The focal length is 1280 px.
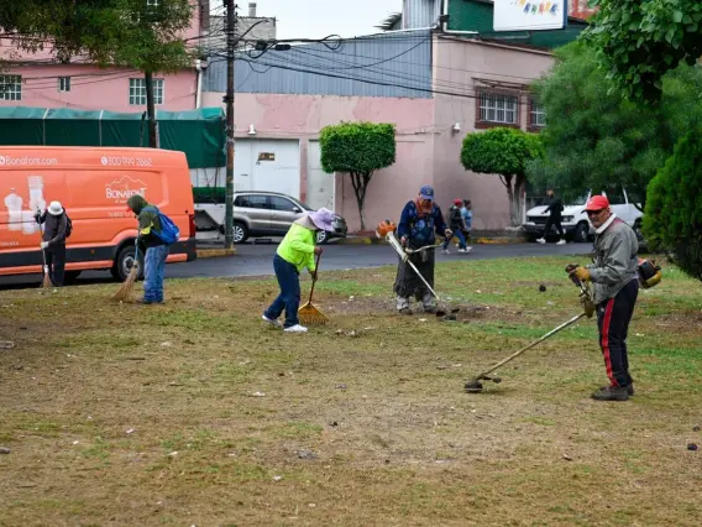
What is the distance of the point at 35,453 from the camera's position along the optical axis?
26.2 feet

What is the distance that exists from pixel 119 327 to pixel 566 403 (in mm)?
6490

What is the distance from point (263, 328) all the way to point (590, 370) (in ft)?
14.5

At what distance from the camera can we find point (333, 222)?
48.4ft

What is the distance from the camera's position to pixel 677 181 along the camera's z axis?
15.5 m

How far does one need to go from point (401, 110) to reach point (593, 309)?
3438cm

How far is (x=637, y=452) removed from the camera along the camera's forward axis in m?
8.40

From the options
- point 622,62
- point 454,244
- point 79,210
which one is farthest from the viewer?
point 454,244

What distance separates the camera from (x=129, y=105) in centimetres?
4228

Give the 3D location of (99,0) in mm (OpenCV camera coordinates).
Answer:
(-3033, -3167, 15462)

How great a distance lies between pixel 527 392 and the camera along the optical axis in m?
10.7

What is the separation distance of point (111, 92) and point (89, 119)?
553cm

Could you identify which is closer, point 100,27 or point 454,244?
point 100,27

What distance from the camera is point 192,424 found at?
9026mm

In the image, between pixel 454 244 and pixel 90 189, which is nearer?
pixel 90 189

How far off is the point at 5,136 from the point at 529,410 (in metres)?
29.8

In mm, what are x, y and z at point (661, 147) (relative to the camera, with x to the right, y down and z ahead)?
(7774, -2890, 32132)

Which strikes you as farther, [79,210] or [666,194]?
[79,210]

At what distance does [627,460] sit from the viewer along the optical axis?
321 inches

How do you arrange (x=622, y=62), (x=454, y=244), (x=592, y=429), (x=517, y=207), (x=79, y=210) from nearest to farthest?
(x=592, y=429), (x=622, y=62), (x=79, y=210), (x=454, y=244), (x=517, y=207)

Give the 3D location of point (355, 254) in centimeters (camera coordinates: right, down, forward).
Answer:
(11, -23, 3231)

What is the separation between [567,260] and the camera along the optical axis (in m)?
29.1

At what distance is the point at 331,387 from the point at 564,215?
3116cm
